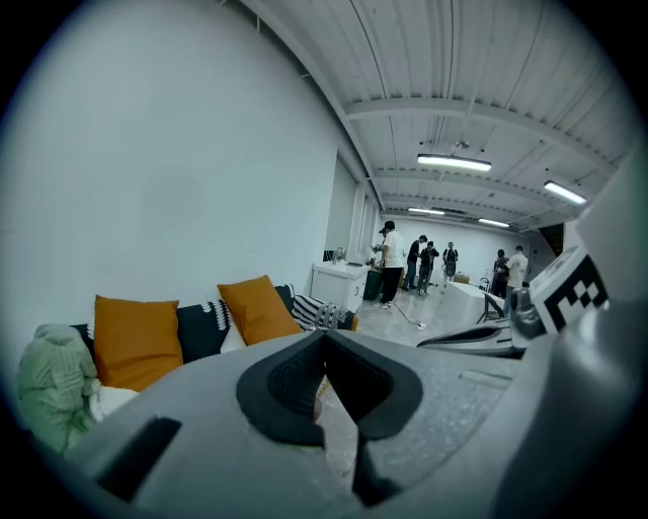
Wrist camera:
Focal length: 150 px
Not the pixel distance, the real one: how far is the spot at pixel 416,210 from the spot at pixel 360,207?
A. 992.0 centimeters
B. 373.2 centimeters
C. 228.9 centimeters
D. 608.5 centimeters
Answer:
C
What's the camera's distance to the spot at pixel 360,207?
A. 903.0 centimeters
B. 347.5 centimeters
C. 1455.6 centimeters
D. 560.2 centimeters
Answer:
B
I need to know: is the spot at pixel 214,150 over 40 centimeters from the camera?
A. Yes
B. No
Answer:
A
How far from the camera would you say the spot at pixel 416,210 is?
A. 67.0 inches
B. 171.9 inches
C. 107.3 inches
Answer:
B
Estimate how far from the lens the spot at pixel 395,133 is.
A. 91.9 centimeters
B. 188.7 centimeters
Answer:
B
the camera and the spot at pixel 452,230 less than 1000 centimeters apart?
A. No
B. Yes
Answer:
B
